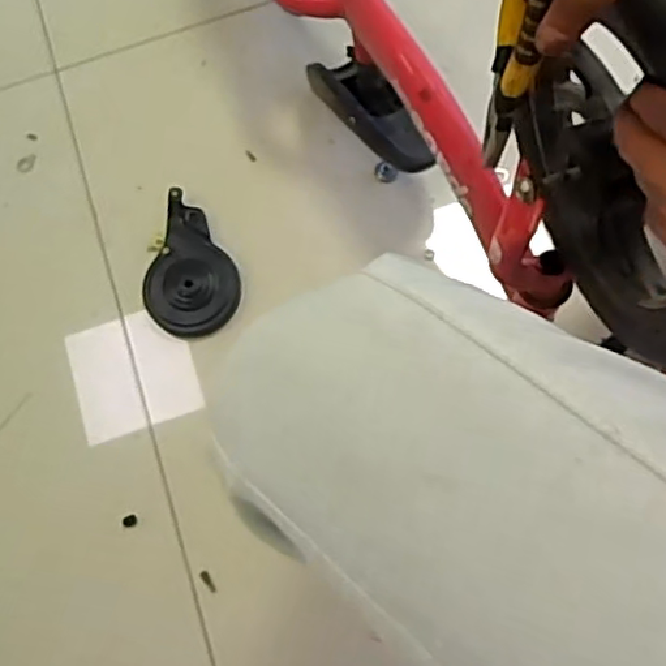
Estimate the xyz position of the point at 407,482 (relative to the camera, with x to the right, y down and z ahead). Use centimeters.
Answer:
(2.3, 4.6, 25.0)

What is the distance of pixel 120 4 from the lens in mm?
981

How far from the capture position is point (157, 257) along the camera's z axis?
892 millimetres

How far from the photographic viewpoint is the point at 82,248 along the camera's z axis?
0.917 meters

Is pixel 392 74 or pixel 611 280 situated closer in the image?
pixel 611 280

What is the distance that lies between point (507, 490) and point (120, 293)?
0.724 metres

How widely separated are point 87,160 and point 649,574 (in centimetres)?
85.4

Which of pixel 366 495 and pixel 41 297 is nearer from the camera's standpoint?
pixel 366 495

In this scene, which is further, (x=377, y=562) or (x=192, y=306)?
(x=192, y=306)

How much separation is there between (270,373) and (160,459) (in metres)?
0.601

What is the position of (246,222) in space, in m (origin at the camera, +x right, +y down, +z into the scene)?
(-0.100, -0.129, 0.911)

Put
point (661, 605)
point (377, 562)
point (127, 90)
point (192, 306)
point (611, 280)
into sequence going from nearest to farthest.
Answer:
point (661, 605) → point (377, 562) → point (611, 280) → point (192, 306) → point (127, 90)

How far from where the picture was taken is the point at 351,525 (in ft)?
0.848

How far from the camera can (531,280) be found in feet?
2.103

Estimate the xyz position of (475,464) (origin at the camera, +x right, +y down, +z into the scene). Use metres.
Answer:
(0.044, 0.040, 0.246)

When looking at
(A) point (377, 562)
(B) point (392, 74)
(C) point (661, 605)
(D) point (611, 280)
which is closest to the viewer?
(C) point (661, 605)

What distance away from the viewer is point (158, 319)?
34.24 inches

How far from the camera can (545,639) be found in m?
0.239

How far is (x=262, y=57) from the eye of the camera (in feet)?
3.130

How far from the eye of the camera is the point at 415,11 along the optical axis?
977mm

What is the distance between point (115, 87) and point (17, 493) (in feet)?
1.608

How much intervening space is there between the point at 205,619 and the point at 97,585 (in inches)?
4.43

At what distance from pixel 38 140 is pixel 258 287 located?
0.337 meters
